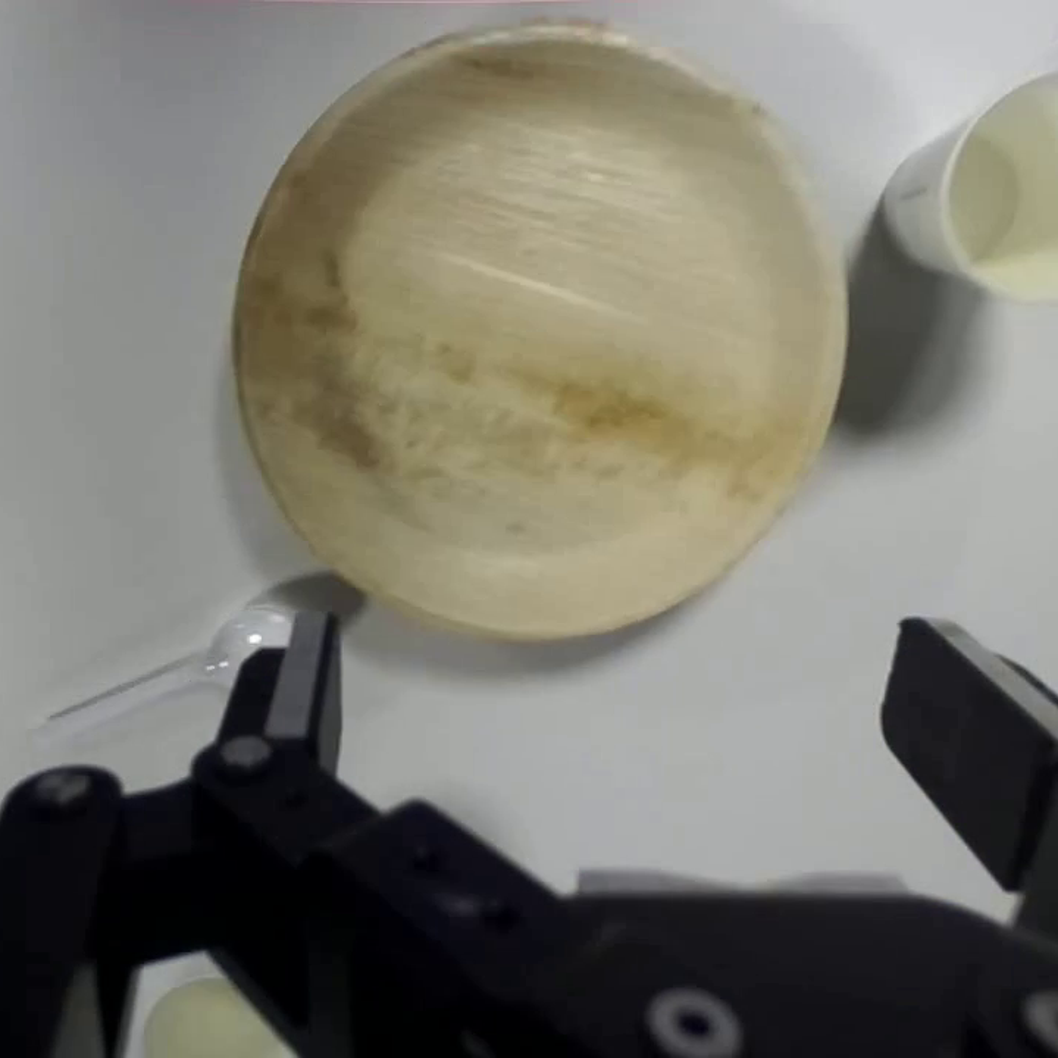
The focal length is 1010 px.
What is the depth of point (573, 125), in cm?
41.4
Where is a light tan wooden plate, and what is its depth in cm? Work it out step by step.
Pixel: (540, 288)
Endpoints: (413, 613), (660, 56)
Span in pixels = √((660 - 413)² + (613 - 56)²) = 609 px
Actual span ≈ 25.1 cm
Distance = focal length · actual span / span in pixels = 1010 · 25.1 / 609 = 41.6 cm
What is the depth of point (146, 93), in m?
0.452
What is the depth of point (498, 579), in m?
0.459
